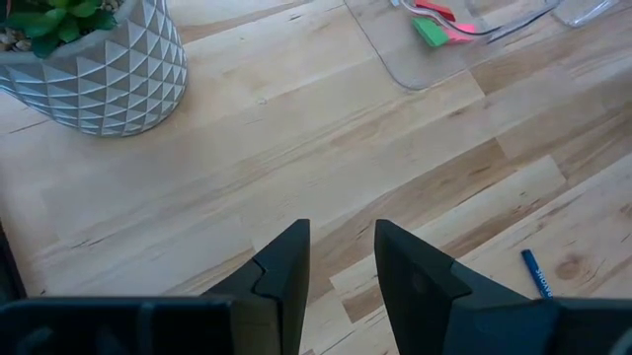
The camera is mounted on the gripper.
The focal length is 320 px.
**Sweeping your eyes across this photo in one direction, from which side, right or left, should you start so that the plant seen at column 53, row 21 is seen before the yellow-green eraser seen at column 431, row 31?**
left

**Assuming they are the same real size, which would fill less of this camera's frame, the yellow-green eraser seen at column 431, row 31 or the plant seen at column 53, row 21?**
the yellow-green eraser

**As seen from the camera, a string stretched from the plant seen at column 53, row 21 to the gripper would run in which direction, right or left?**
right

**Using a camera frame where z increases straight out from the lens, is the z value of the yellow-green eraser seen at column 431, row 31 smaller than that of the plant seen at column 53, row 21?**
no

